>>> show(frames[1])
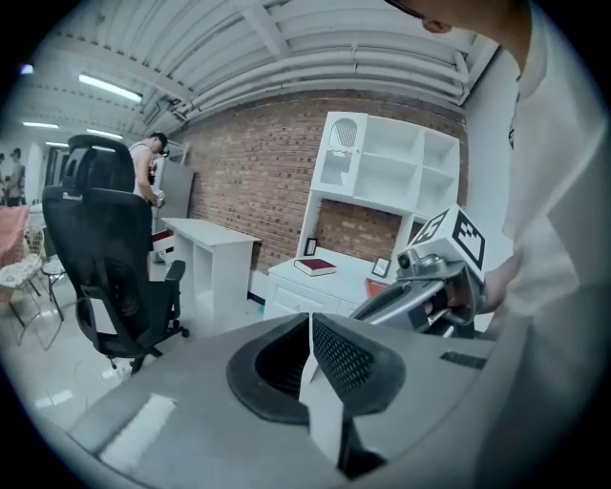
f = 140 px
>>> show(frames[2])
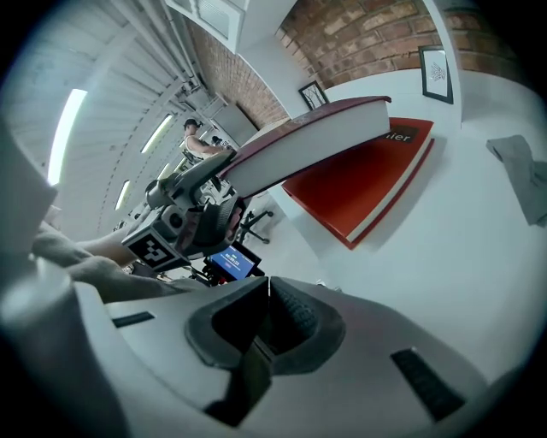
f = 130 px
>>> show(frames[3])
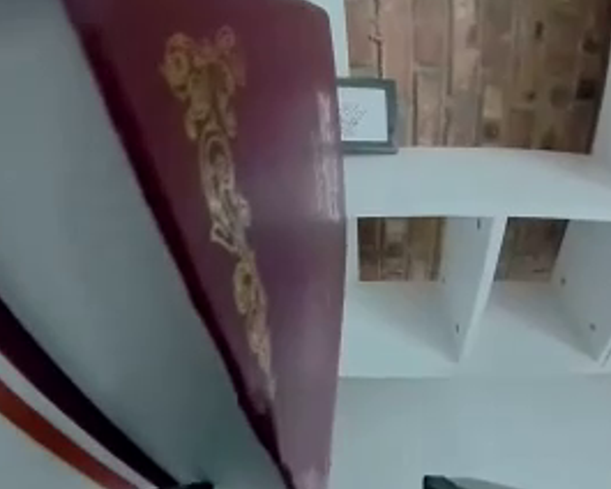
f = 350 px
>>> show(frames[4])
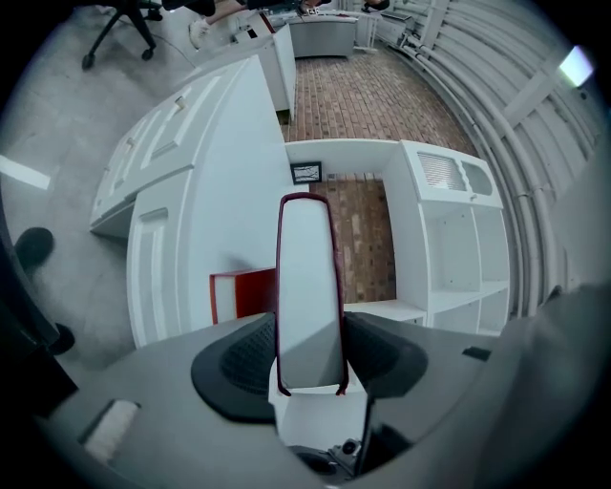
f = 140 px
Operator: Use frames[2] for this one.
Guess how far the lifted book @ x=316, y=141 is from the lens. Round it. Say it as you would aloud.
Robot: Thirteen centimetres
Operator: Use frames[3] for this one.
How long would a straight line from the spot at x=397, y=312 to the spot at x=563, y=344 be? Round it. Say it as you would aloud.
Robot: Thirty centimetres
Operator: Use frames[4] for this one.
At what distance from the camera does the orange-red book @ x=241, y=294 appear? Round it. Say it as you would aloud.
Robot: Fifteen centimetres
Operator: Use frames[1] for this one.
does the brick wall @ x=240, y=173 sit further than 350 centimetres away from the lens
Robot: No
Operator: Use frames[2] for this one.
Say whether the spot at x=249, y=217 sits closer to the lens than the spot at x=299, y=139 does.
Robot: No
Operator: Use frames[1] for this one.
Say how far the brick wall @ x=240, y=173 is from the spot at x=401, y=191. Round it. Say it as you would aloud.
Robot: One hundred seventy-four centimetres
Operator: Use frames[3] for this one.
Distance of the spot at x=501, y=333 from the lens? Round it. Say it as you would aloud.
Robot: Fifty-four centimetres
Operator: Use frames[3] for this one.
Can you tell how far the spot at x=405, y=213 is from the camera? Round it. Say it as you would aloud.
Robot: Thirty-eight centimetres
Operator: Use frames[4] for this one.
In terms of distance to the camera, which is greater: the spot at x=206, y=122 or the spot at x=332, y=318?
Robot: The spot at x=206, y=122
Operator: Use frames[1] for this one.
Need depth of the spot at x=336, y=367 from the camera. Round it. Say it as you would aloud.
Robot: Seven centimetres
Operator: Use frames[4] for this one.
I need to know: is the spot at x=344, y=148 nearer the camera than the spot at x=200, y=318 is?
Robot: No
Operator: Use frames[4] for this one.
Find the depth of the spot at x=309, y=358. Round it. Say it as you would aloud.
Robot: Eight centimetres
